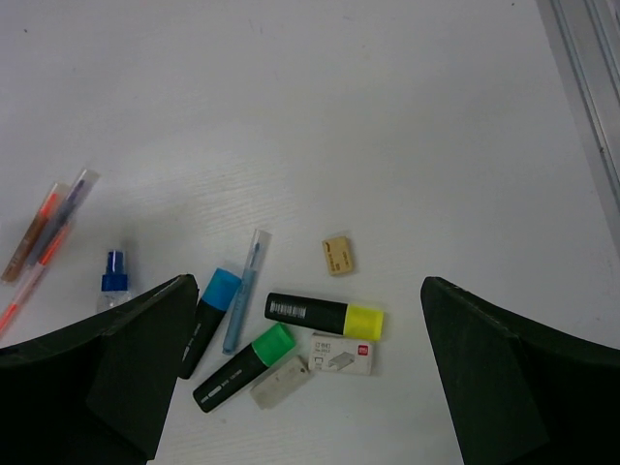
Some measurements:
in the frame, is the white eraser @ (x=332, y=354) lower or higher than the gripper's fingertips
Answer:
Lower.
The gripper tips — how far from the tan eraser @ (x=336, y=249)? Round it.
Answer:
About 0.20 meters.
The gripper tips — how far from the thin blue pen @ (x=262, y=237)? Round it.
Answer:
About 0.22 meters.
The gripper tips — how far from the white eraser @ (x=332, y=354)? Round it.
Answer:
About 0.20 meters.
